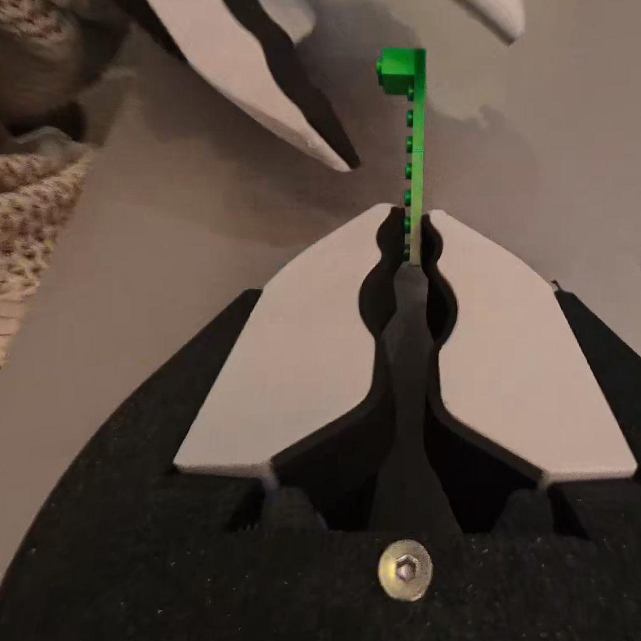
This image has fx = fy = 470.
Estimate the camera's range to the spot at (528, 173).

154 mm

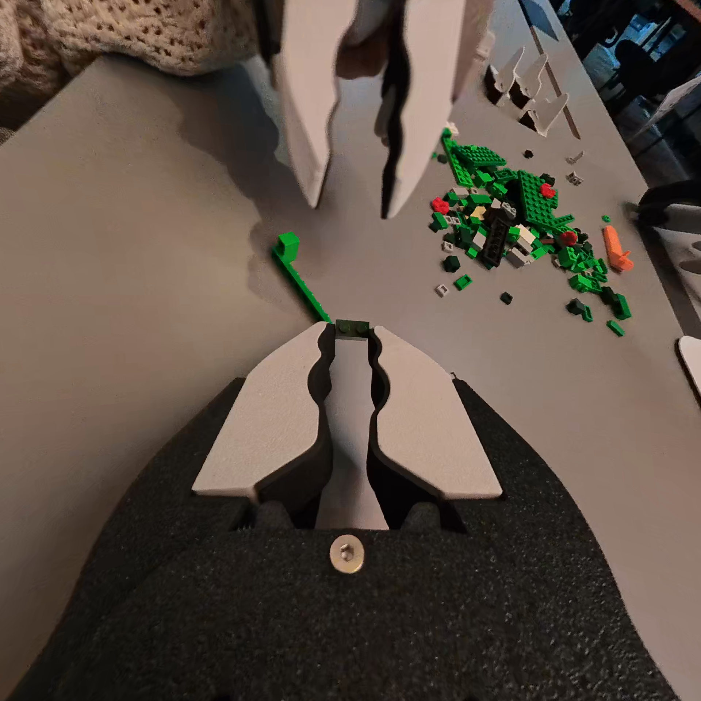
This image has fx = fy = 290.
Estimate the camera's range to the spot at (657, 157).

3202 mm

